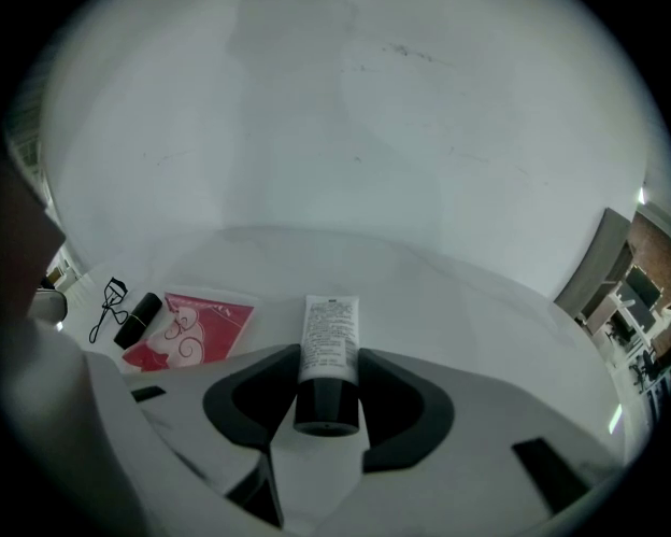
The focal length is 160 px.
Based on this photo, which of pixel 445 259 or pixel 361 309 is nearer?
pixel 361 309

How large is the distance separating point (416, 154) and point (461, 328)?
0.251 m

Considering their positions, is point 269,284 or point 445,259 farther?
point 445,259

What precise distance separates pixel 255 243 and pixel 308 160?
0.160 metres

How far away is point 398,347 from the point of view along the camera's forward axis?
12.9 centimetres

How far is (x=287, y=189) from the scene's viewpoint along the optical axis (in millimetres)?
255

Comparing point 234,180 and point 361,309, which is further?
point 234,180

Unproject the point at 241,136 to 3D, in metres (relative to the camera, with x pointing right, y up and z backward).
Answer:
(-0.157, 0.222, -0.201)

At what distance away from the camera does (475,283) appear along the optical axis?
0.194 m

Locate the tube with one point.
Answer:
(330,347)

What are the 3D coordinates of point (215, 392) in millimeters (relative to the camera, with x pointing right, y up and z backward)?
(-46, -49, -45)

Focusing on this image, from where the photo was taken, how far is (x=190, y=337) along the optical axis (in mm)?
89

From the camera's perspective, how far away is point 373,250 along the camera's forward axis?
24.8 cm

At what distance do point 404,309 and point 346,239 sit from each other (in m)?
0.151

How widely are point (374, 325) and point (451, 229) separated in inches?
9.49

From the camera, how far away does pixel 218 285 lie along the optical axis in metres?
0.174

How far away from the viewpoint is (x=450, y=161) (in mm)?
203

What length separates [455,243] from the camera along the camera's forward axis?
0.267 meters
